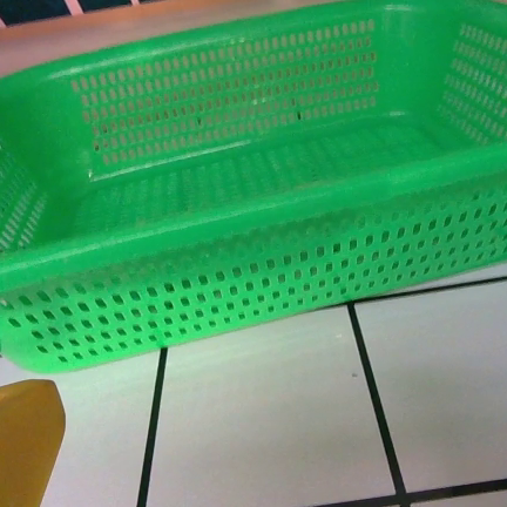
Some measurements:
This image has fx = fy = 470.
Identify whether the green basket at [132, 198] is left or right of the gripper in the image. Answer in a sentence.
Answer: Relative to my fingers, the green basket at [132, 198] is on my left.
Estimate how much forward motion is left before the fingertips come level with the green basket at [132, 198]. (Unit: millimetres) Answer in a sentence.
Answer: The forward distance from the fingertips along the gripper's axis to the green basket at [132, 198] is 259 mm.
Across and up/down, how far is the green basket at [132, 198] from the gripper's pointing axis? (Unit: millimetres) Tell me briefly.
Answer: It's 113 mm left and 64 mm down.
